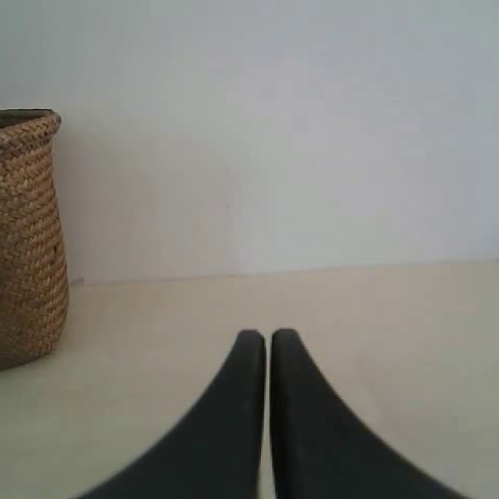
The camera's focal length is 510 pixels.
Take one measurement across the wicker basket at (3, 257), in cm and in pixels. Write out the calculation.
Real size ≈ 29.4 cm
Edges: (5, 110), (5, 367)
Apparent size = 367 − 110 = 257 px
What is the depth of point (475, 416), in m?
0.440
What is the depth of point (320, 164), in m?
0.661
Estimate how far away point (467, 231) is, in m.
0.713
